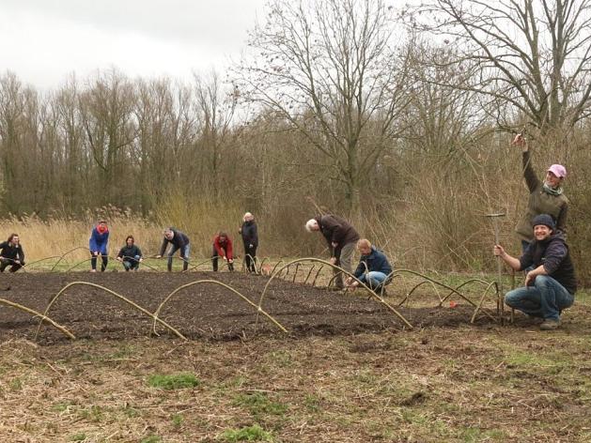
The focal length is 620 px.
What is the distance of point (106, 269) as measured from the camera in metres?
13.4

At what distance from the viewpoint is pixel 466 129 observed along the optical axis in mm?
14111

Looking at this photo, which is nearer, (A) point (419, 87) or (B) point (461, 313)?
(B) point (461, 313)

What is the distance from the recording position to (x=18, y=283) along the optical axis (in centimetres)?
868

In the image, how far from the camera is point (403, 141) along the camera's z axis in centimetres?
1772

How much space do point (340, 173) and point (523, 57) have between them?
7.11 m

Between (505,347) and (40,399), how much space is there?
3.16 metres

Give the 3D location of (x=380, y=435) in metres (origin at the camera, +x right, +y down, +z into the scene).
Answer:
(0.37, 0.95, 2.74)

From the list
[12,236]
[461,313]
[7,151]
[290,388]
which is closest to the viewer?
[290,388]

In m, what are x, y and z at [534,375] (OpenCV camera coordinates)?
(1.43, 0.93, 3.73)

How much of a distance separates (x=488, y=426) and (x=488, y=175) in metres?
8.24

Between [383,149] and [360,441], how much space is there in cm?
1560

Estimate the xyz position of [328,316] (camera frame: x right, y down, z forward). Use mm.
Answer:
(308, 895, 5814)

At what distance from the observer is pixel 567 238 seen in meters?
8.47

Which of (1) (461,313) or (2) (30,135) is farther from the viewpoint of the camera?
(2) (30,135)

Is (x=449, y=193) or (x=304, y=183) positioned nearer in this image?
(x=449, y=193)

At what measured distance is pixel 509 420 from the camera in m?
2.94

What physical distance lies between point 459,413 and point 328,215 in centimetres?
571

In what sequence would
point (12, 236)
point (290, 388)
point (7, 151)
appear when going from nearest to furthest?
point (290, 388) → point (12, 236) → point (7, 151)

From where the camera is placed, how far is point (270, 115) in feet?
55.5

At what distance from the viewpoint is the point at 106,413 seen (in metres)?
3.03

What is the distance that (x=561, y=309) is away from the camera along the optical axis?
5.43 meters

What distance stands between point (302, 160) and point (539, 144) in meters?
10.0
